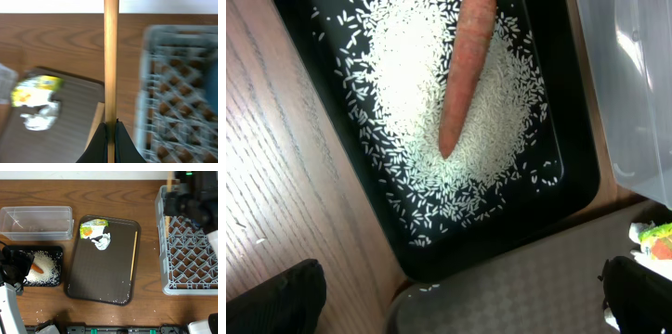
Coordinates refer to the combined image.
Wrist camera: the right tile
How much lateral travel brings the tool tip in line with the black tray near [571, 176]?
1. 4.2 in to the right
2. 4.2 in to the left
1. 4.2 in to the right
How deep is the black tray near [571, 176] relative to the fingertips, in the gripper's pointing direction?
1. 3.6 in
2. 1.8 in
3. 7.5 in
3. 7.5 in
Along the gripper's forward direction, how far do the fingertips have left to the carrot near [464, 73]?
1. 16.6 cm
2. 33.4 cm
1. 16.6 cm
